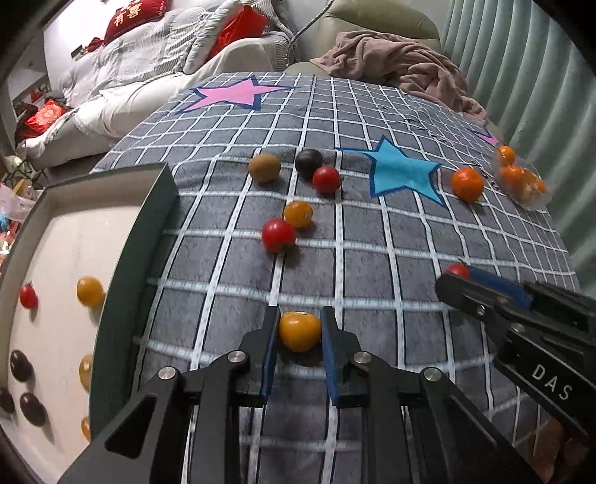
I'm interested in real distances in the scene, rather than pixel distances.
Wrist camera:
the spot at [225, 309] ↔ the spot at [436, 195] distance:
21.9 cm.
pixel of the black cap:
Black cap not visible.
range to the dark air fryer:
Not in this picture.
orange pixel:
[468, 183]
pixel of the brown fruit:
[265, 168]
